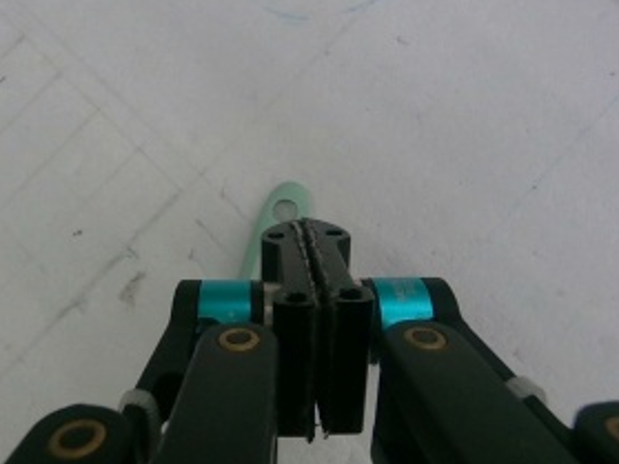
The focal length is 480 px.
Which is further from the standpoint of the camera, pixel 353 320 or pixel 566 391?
pixel 566 391

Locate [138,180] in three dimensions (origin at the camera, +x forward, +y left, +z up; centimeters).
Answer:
(14.5, 5.3, 1.6)

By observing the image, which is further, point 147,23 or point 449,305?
point 147,23

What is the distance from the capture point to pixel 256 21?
15.3 centimetres

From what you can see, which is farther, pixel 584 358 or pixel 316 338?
pixel 584 358

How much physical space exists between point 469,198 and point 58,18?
0.469 feet

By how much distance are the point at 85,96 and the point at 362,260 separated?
0.102 m

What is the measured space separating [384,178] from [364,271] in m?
0.028

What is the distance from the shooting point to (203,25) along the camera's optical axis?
15.3 centimetres

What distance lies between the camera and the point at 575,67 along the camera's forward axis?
0.495 ft

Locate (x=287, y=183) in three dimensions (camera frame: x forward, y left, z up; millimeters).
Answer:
(145, 7, 14)

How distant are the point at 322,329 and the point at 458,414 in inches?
0.98

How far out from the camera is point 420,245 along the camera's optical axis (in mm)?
142

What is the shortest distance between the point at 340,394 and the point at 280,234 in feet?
0.117

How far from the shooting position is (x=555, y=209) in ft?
0.474

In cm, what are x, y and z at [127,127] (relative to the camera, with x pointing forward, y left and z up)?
(14.7, 5.8, 3.3)

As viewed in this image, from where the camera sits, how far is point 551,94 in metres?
0.150

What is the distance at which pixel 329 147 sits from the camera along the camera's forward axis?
14.7 cm

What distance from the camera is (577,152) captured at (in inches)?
5.79

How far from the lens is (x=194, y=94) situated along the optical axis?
149 mm

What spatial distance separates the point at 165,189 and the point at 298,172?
4.1 centimetres
